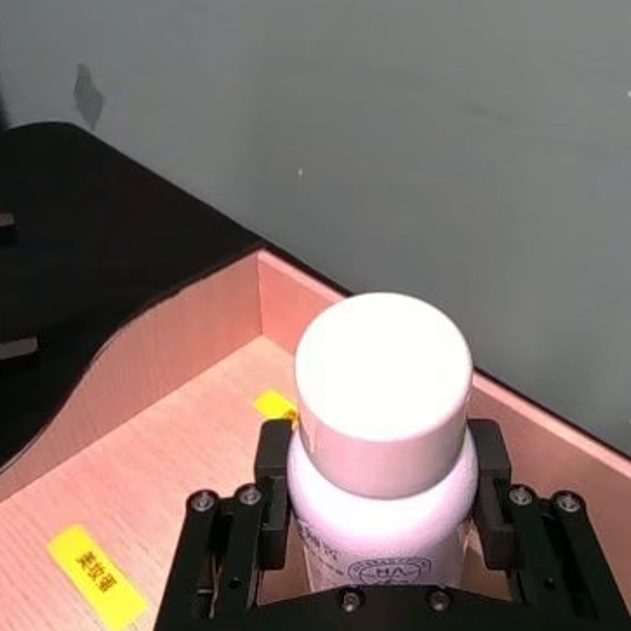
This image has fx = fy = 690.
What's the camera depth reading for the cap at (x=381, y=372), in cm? approx. 12.6 centimetres
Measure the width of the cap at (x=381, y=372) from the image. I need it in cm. approx. 3.1 centimetres
